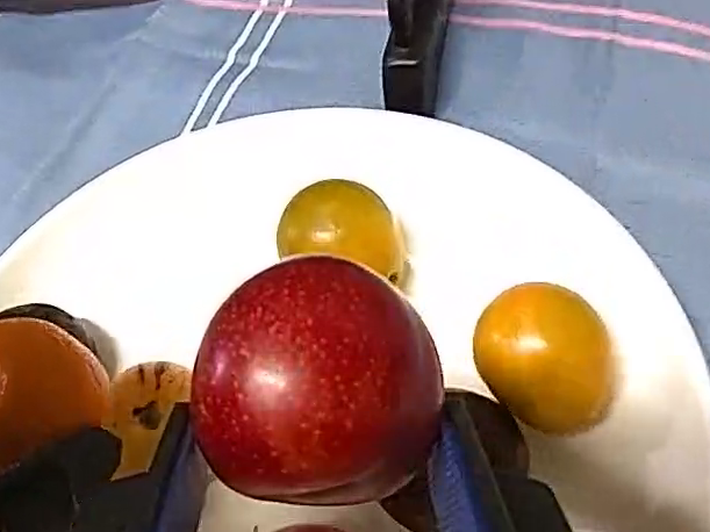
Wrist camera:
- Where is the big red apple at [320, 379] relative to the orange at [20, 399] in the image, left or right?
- Right.
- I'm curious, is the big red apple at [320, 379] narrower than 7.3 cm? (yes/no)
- Yes.
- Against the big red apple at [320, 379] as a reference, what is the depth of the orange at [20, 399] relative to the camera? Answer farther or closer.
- Farther.
